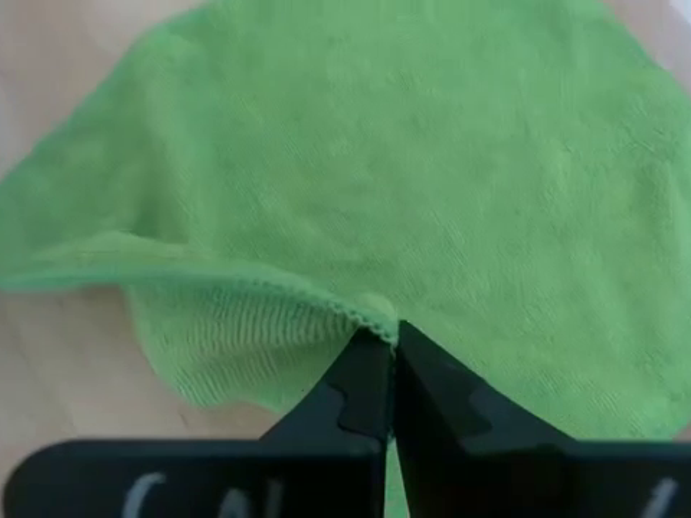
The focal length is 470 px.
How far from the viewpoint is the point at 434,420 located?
6.8 centimetres

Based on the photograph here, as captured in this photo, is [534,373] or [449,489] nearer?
[449,489]

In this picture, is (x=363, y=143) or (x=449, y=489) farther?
(x=363, y=143)

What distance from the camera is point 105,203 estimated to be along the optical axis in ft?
0.70

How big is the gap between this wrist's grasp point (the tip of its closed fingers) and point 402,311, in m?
0.10

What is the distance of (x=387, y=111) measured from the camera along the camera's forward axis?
0.23 meters

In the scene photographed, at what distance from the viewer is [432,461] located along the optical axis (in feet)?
0.24

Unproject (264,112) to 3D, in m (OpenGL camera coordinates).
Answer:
(-0.039, 0.071, -0.228)

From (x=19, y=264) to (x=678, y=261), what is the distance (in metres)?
0.30

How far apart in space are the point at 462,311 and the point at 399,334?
0.13 m

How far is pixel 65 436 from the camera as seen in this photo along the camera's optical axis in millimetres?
191

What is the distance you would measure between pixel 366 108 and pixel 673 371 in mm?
191

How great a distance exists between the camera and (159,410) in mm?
196

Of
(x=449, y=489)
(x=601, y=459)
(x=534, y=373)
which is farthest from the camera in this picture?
(x=534, y=373)

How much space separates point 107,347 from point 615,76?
284 millimetres

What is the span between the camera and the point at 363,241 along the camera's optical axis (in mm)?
218

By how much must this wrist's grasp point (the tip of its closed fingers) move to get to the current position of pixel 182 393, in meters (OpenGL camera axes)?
(-0.079, -0.037, -0.085)

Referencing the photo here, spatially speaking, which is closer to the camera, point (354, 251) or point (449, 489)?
point (449, 489)

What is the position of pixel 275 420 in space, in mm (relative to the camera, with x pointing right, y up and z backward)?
(-29, -68, -197)

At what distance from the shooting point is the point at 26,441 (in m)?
0.19

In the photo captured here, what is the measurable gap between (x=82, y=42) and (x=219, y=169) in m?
0.10

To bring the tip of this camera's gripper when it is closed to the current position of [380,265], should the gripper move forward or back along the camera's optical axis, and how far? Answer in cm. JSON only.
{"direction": "forward", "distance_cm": 10.7}

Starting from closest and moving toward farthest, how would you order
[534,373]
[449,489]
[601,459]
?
[601,459] → [449,489] → [534,373]

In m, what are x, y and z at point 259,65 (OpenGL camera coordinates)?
(-0.043, 0.097, -0.234)

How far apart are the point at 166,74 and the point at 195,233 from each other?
0.09 metres

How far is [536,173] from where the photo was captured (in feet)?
0.76

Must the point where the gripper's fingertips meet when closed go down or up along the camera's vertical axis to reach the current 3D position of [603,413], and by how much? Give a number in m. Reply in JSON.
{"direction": "down", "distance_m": 0.051}
